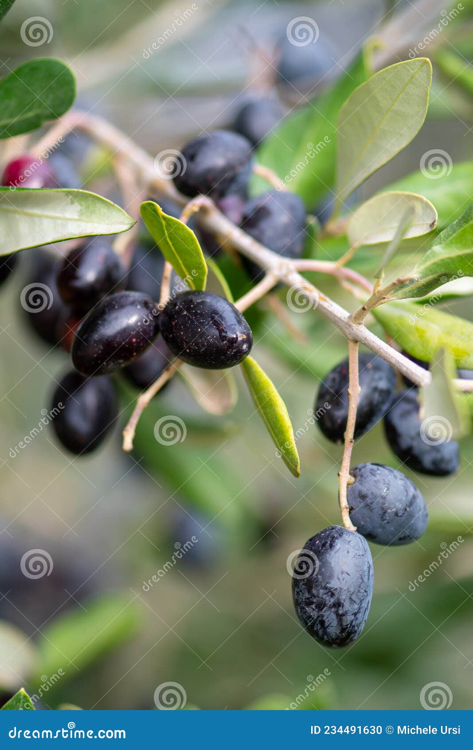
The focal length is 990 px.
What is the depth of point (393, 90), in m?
0.190
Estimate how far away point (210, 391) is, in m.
0.228
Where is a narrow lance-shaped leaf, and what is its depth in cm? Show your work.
Location: (380, 120)
Edge pixels: (337, 193), (422, 57)
Apparent size = sqrt((422 - 337)**2 + (193 - 57)**2) = 160 px
True size ~ 3.2 cm
Depth = focal length * true size / apparent size = 990 * 3.2 / 160 = 19.8 cm
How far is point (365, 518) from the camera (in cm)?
18.3
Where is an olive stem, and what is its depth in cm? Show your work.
Location: (349, 430)
Edge pixels: (345, 528), (354, 342)
Apparent size = sqrt((354 - 345)**2 + (528 - 342)**2) = 186 px
True size ~ 3.4 cm
Depth = focal length * true size / apparent size = 990 * 3.4 / 186 = 18.1 cm
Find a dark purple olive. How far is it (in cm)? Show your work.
Location: (115, 332)
Edge pixels: (76, 367), (152, 300)
Apparent size = sqrt((152 - 76)**2 + (367 - 300)**2) = 101 px
True size ~ 2.0 cm
Depth = focal length * true size / apparent size = 990 * 2.0 / 101 = 19.6 cm
